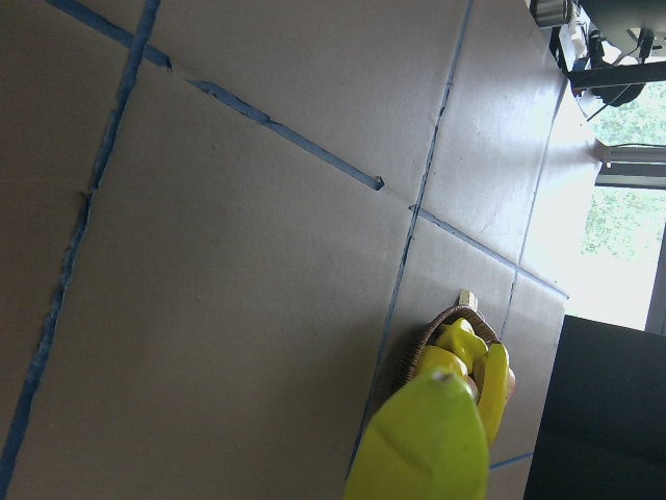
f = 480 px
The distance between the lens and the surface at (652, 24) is 94.5cm.
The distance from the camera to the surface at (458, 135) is 68.5cm.
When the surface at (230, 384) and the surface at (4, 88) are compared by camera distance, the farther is the surface at (230, 384).
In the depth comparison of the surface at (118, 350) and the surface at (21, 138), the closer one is the surface at (21, 138).
